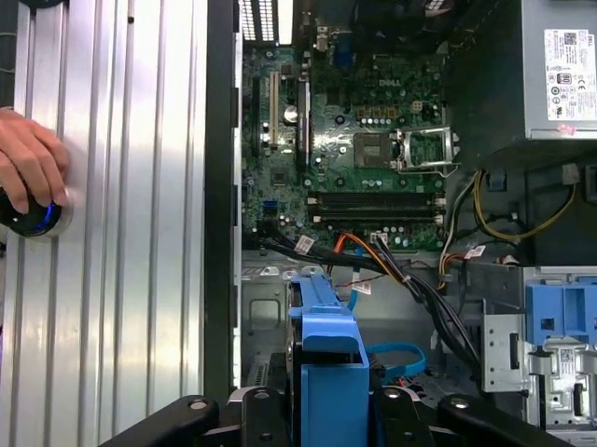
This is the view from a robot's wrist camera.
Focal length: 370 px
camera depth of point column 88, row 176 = 44.8 cm
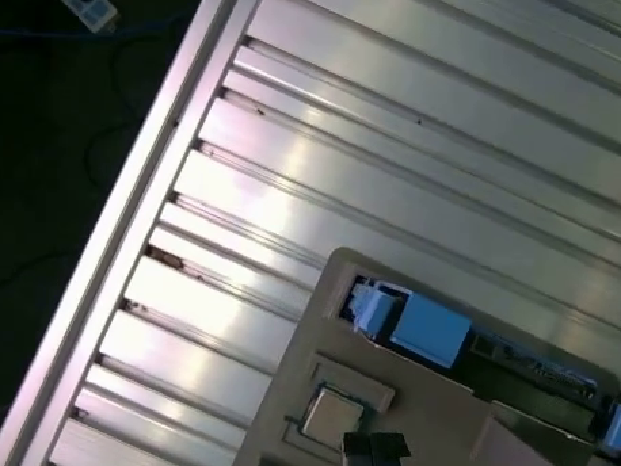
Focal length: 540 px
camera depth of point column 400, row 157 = 37.4 cm
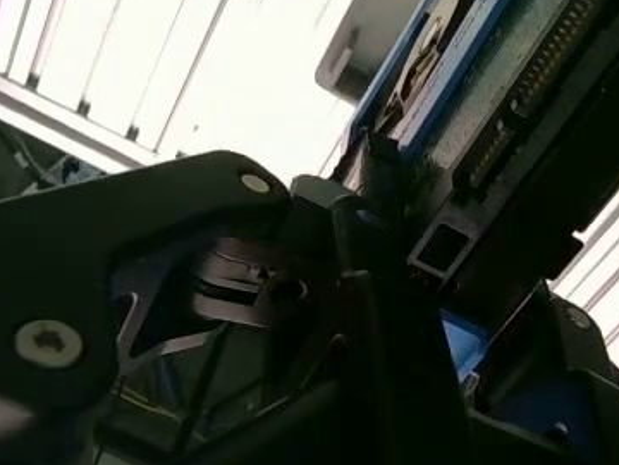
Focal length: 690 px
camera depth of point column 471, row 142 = 11.2 cm
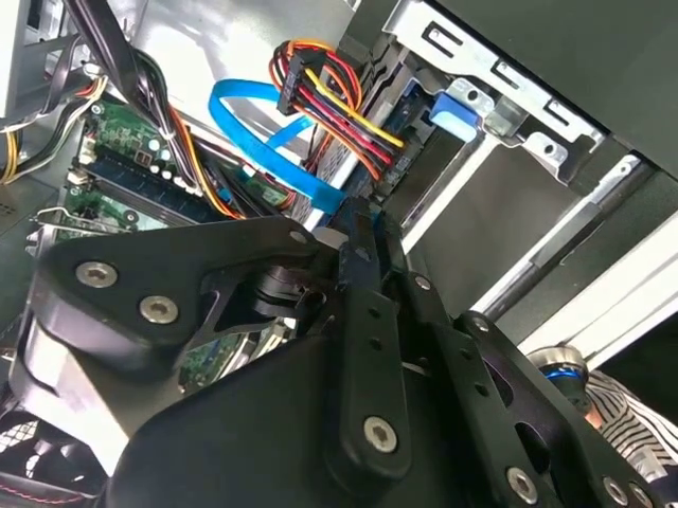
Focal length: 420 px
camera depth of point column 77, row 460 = 31.0 cm
